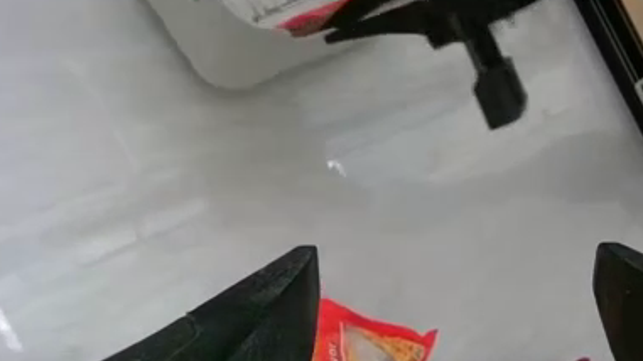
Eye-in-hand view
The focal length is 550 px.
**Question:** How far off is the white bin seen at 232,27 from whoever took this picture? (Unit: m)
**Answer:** 0.299 m.

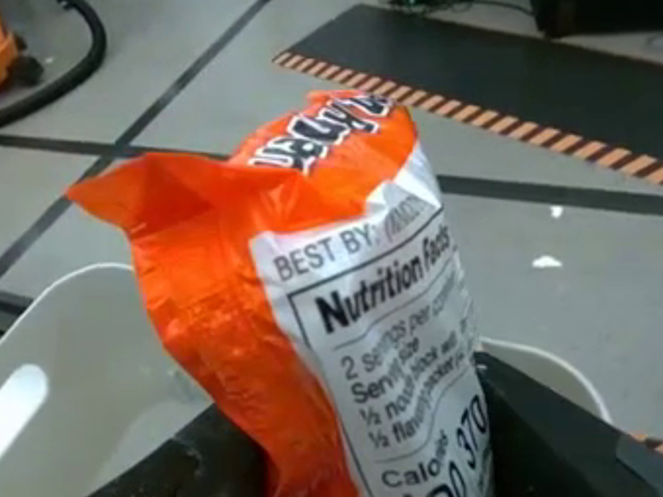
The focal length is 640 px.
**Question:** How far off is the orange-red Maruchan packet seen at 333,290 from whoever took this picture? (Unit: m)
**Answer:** 0.064 m.

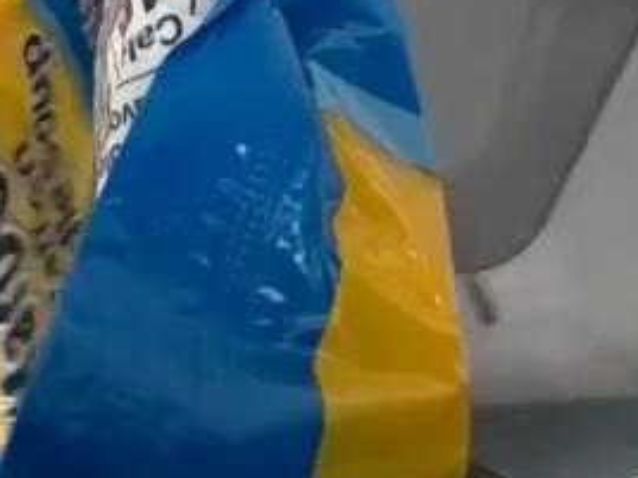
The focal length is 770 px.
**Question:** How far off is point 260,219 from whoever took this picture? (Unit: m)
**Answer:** 0.068 m.

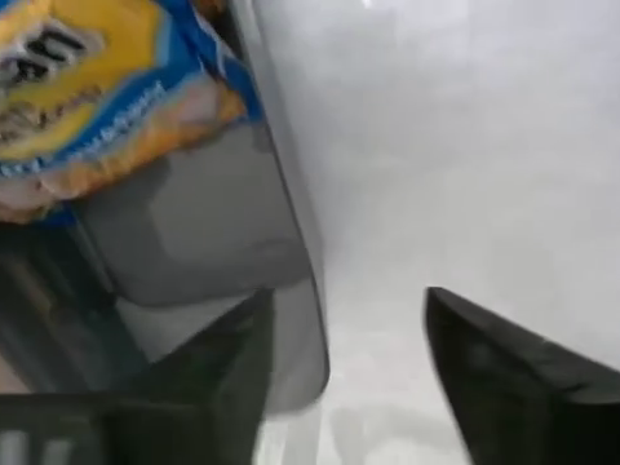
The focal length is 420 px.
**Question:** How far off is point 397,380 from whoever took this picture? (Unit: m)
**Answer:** 0.258 m.

